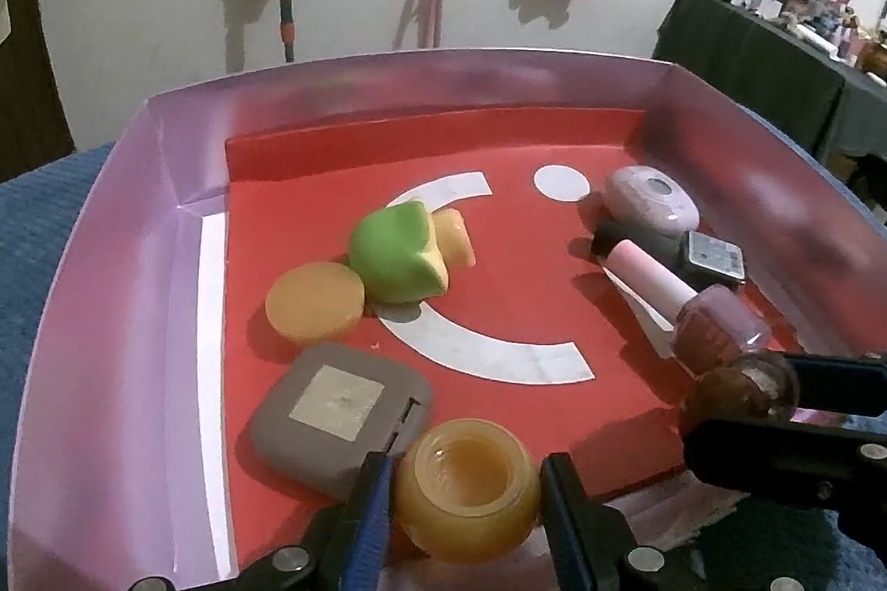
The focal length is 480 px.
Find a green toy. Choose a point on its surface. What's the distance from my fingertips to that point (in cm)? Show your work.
Where the fingertips would meet: at (463, 471), depth ≈ 13.1 cm
Green toy: at (401, 248), depth ≈ 17.3 cm
Forward = object depth - fingertip depth = 17.3 - 13.1 = 4.2 cm
Right of the fingertips ≈ -2.3 cm
Down from the fingertips ≈ -7.0 cm
Total distance = sqrt(forward^2 + right^2 + down^2) = sqrt(4.2^2 + (-2.3)^2 + (-7.0)^2) = 8.5 cm
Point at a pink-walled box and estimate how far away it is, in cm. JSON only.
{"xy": [118, 460], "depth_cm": 11.2}
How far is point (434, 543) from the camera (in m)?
0.10
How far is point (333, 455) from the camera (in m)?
0.13
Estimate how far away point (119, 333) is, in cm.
13.4
